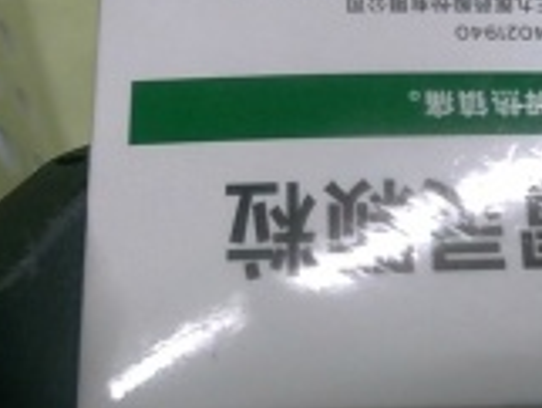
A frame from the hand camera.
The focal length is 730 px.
How far is point 392,156 from me, looking through this camera? (in centimetres) -> 7
Give an estimate of the distance between point 176,399 and point 435,38. (in centimetres) -> 4
How far does the camera sit from point 223,328? (in centimetres) -> 7
Give me the range from the camera to point 496,146. (in centimetres) -> 7
